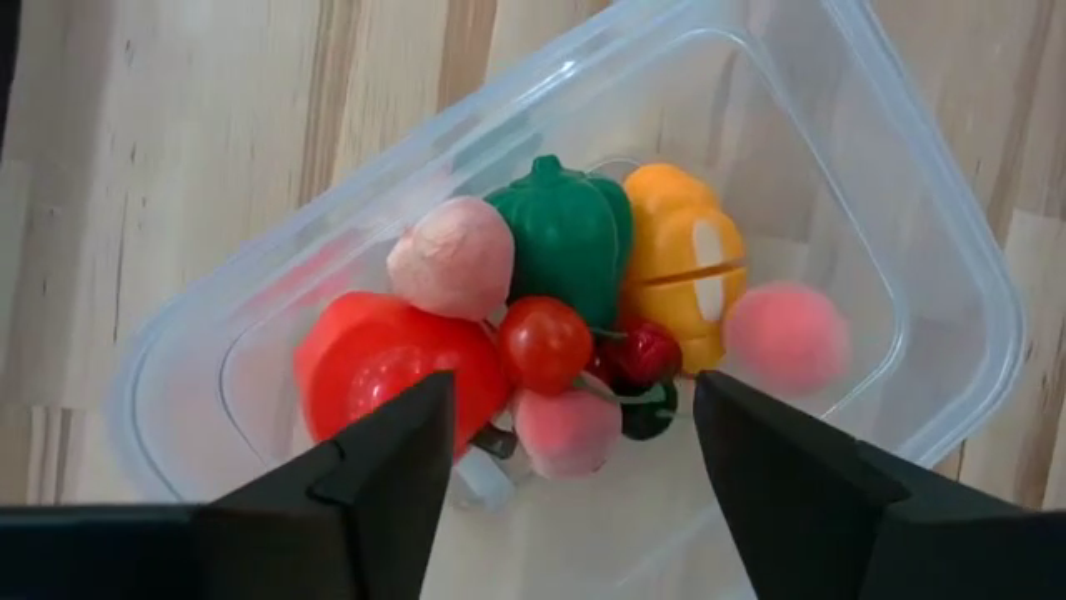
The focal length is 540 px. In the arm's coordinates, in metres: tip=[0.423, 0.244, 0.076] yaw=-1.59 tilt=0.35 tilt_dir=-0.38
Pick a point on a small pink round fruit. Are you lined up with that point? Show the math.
Small pink round fruit: pixel (568, 424)
Spot straight below the gripper: (561, 376)
Error right in the picture ≈ 0.003 m
Error up in the picture ≈ -0.014 m
Picture right, in the arm's axes = (cos(yaw), sin(yaw)) = (cos(-1.59), sin(-1.59)) = (-0.019, -1.000)
Picture up, in the arm's axes = (-sin(yaw), cos(yaw)) = (1.000, -0.019)
Move = error right × picture right + error up × picture up = 0.003 × (-0.019, -1.000) + (-0.014) × (1.000, -0.019) = (-0.014, -0.003) m
New position = tip + move = (0.423, 0.244) + (-0.014, -0.003) = (0.409, 0.241) m
Distance to move = √((-0.014)² + (-0.003)²) = 0.014 m
Lined up (within 0.02 m)? 0.014 < 0.02, so yes
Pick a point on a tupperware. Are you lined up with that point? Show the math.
Tupperware: pixel (753, 90)
Spot straight below the gripper: (561, 376)
Error right in the picture ≈ 0.082 m
Error up in the picture ≈ 0.097 m
Picture right, in the arm's axes = (cos(yaw), sin(yaw)) = (cos(-1.59), sin(-1.59)) = (-0.019, -1.000)
Picture up, in the arm's axes = (-sin(yaw), cos(yaw)) = (1.000, -0.019)
Move = error right × picture right + error up × picture up = 0.082 × (-0.019, -1.000) + 0.097 × (1.000, -0.019) = (0.095, -0.084) m
New position = tip + move = (0.423, 0.244) + (0.095, -0.084) = (0.518, 0.160) m
Distance to move = √(0.095² + (-0.084)²) = 0.127 m
Lined up (within 0.02 m)? 0.127 ≥ 0.02, so no
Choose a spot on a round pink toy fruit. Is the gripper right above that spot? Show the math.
Round pink toy fruit: pixel (450, 260)
Spot straight below the gripper: (561, 376)
Error right in the picture ≈ -0.028 m
Error up in the picture ≈ 0.029 m
Picture right, in the arm's axes = (cos(yaw), sin(yaw)) = (cos(-1.59), sin(-1.59)) = (-0.019, -1.000)
Picture up, in the arm's axes = (-sin(yaw), cos(yaw)) = (1.000, -0.019)
Move = error right × picture right + error up × picture up = -0.028 × (-0.019, -1.000) + 0.029 × (1.000, -0.019) = (0.030, 0.027) m
New position = tip + move = (0.423, 0.244) + (0.030, 0.027) = (0.453, 0.271) m
Distance to move = √(0.030² + 0.027²) = 0.040 m
Lined up (within 0.02 m)? 0.040 ≥ 0.02, so no
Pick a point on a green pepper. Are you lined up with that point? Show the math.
Green pepper: pixel (563, 209)
Spot straight below the gripper: (561, 376)
Error right in the picture ≈ 0.003 m
Error up in the picture ≈ 0.045 m
Picture right, in the arm's axes = (cos(yaw), sin(yaw)) = (cos(-1.59), sin(-1.59)) = (-0.019, -1.000)
Picture up, in the arm's axes = (-sin(yaw), cos(yaw)) = (1.000, -0.019)
Move = error right × picture right + error up × picture up = 0.003 × (-0.019, -1.000) + 0.045 × (1.000, -0.019) = (0.045, -0.004) m
New position = tip + move = (0.423, 0.244) + (0.045, -0.004) = (0.468, 0.240) m
Distance to move = √(0.045² + (-0.004)²) = 0.045 m
Lined up (within 0.02 m)? 0.045 ≥ 0.02, so no
